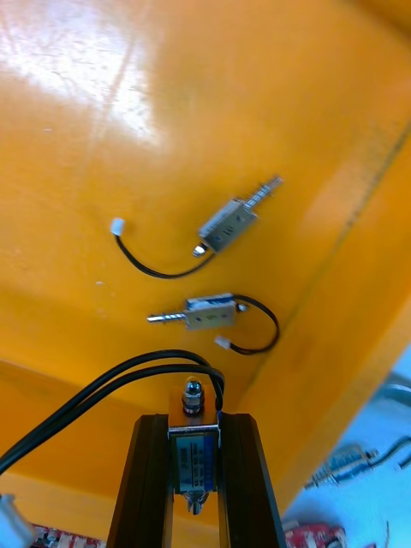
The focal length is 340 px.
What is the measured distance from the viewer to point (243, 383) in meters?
0.233

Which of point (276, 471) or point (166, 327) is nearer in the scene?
point (276, 471)

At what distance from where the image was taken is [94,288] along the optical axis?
0.202m

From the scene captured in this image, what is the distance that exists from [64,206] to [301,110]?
0.457 ft

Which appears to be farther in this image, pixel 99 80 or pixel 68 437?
pixel 68 437

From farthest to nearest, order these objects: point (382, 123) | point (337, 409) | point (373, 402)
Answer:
point (373, 402) > point (382, 123) > point (337, 409)

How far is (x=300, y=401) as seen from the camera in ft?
0.601

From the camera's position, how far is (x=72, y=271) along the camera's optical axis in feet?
0.649

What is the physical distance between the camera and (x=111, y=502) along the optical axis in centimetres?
17.1

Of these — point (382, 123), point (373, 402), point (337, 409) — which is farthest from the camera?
point (373, 402)

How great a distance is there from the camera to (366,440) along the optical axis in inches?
10.03

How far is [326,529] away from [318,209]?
0.263 metres

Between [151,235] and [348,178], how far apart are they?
118 millimetres

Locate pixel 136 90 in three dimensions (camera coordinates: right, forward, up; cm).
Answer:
(-3.1, 17.0, 8.9)

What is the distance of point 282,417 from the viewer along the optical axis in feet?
0.628

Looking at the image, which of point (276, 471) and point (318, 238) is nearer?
point (276, 471)

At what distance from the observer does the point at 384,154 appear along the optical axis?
0.190 meters

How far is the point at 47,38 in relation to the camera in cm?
16.0

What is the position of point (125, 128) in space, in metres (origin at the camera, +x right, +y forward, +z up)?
(-0.038, 0.175, 0.072)

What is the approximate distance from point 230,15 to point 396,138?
0.112 metres

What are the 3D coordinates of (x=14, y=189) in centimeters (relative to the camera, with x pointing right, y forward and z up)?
(-9.9, 18.0, 4.1)

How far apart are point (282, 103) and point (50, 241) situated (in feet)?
0.488

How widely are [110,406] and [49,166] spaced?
156mm
